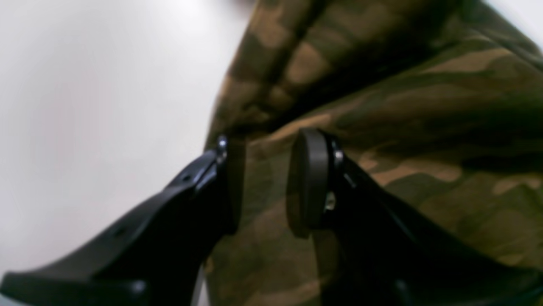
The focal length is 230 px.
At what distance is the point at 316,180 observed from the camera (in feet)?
0.284

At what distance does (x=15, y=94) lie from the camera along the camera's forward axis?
0.363 feet

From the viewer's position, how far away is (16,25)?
0.384 feet

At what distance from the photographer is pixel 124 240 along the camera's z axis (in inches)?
2.13
